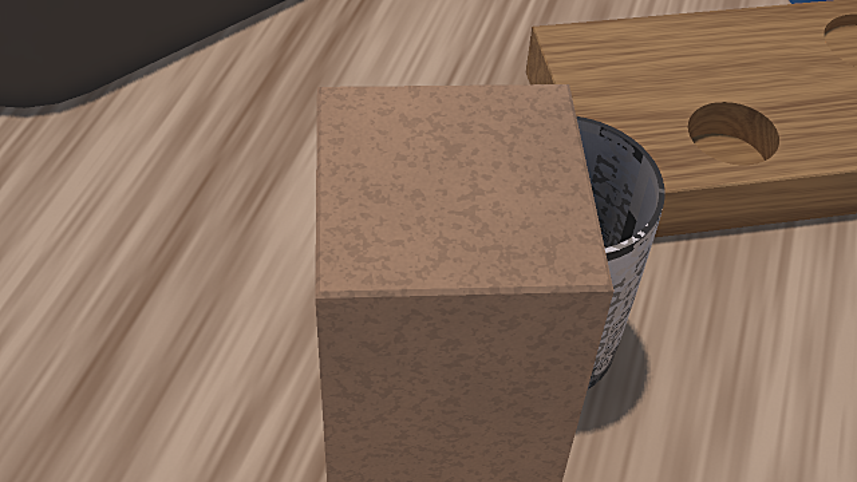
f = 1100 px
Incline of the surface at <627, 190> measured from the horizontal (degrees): 90
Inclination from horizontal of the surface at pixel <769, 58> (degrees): 0
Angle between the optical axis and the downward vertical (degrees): 41
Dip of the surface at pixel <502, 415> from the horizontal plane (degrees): 90
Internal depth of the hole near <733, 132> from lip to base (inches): 0.6
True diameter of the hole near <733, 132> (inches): 1.2
